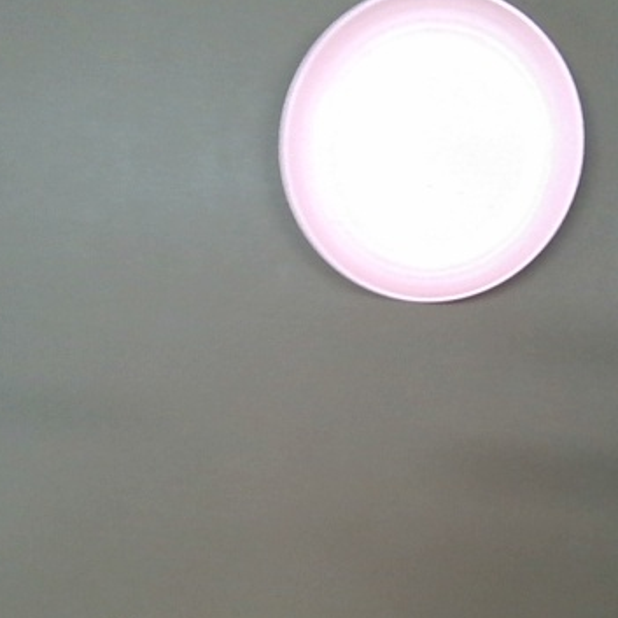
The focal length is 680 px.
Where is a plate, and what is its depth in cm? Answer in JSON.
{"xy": [433, 123], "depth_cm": 45.8}
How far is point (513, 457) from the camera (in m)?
0.516
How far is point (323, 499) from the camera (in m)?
0.534
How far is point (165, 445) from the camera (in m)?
0.531
